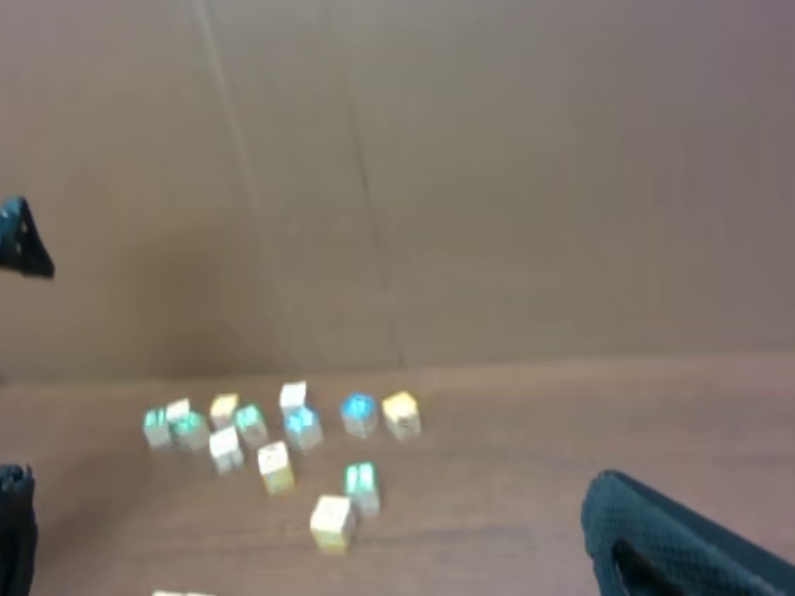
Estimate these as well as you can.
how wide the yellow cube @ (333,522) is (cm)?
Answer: approximately 4.0 centimetres
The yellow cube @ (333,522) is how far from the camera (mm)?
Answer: approximately 486 millimetres
